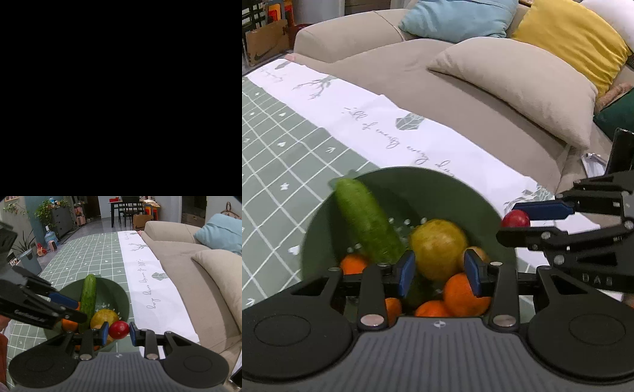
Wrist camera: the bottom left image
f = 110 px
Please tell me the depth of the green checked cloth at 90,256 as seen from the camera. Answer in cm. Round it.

54 cm

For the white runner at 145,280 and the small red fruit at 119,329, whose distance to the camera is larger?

The white runner

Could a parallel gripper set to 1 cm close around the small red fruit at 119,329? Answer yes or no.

No

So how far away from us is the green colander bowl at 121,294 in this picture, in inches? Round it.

10 in

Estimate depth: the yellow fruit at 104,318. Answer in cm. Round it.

22 cm

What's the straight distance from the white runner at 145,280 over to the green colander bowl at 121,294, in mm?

159 mm

